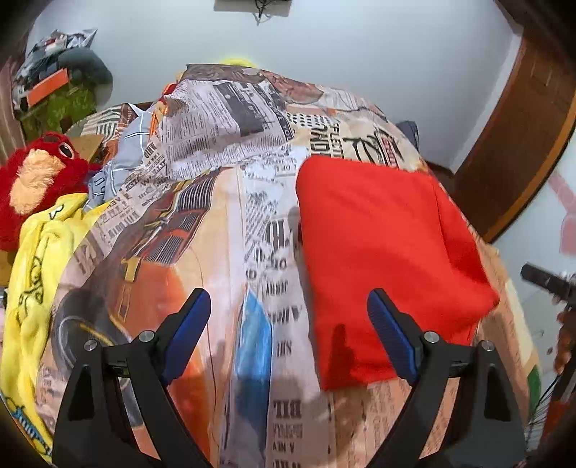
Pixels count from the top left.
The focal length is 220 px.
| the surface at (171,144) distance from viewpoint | 352 mm |
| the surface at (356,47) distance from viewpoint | 917 mm |
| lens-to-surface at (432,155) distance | 1620 mm |
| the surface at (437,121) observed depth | 1333 mm |
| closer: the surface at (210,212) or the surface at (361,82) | the surface at (210,212) |
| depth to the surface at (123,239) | 251 mm |
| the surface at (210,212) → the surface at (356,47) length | 1325 mm |
